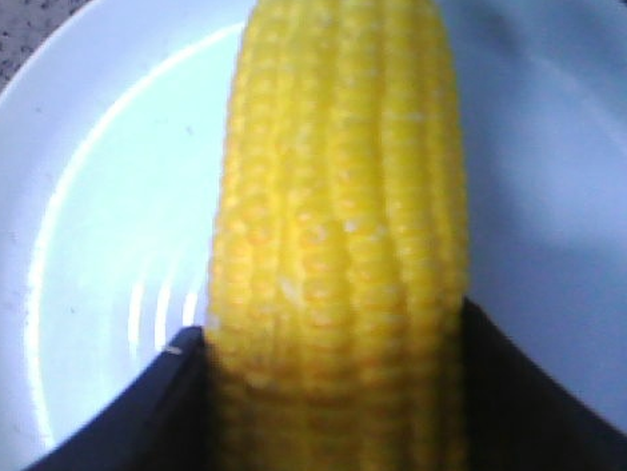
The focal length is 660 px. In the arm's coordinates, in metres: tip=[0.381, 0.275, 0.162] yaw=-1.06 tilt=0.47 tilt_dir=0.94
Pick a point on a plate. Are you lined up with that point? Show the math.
Plate: pixel (611, 164)
Where the gripper would land: (340, 373)
Gap right in the picture ≈ 0.053 m
Gap up in the picture ≈ 0.037 m
Picture right, in the arm's axes = (cos(yaw), sin(yaw)) = (cos(-1.06), sin(-1.06)) = (0.489, -0.872)
Picture up, in the arm's axes = (-sin(yaw), cos(yaw)) = (0.872, 0.489)
Move = gap right × picture right + gap up × picture up = 0.053 × (0.489, -0.872) + 0.037 × (0.872, 0.489) = (0.058, -0.028) m
New position = tip + move = (0.381, 0.275) + (0.058, -0.028) = (0.439, 0.247) m
Distance to move = √(0.058² + (-0.028)²) = 0.064 m
Lined up (within 0.02 m)? 0.064 ≥ 0.02, so no
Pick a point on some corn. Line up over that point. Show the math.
Corn: pixel (338, 267)
Where the gripper would land: (340, 373)
Gap right in the picture ≈ 0.004 m
Gap up in the picture ≈ 0.019 m
Picture right, in the arm's axes = (cos(yaw), sin(yaw)) = (cos(-1.06), sin(-1.06)) = (0.489, -0.872)
Picture up, in the arm's axes = (-sin(yaw), cos(yaw)) = (0.872, 0.489)
Move = gap right × picture right + gap up × picture up = 0.004 × (0.489, -0.872) + 0.019 × (0.872, 0.489) = (0.019, 0.006) m
New position = tip + move = (0.381, 0.275) + (0.019, 0.006) = (0.400, 0.281) m
Distance to move = √(0.019² + 0.006²) = 0.01992 m
Lined up before the move (within 0.02 m)? 0.01992 < 0.02, so yes
